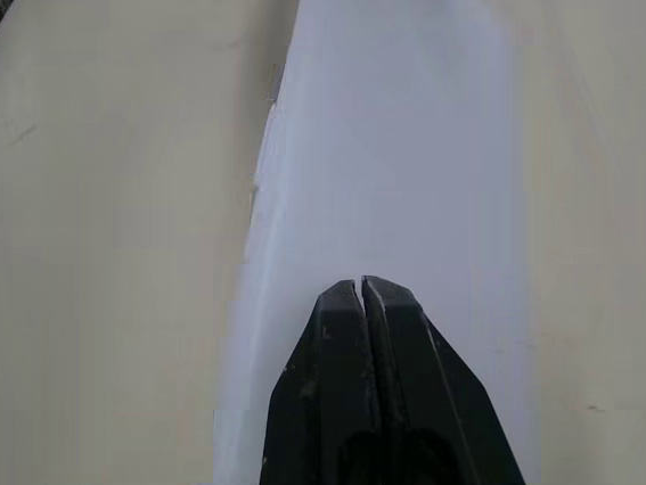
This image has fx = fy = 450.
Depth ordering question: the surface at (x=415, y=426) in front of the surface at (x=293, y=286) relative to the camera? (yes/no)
yes
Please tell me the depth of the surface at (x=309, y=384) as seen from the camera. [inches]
2.5 in
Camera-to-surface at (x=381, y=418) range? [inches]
2.4 in
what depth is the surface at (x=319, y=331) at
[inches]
2.8 in
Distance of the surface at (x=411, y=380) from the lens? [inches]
2.5 in
